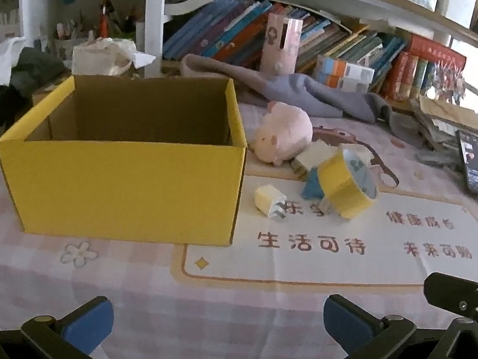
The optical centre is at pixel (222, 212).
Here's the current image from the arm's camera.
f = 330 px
- Using the camera axes x right, y down, z forward, what are the x, y, z coordinates of the pink plush toy in mm?
= 96, -130, 463
- If the camera's axes are x right, y down, z forward, what are the coordinates of the phone relative to the camera, in mm?
= 555, -141, 541
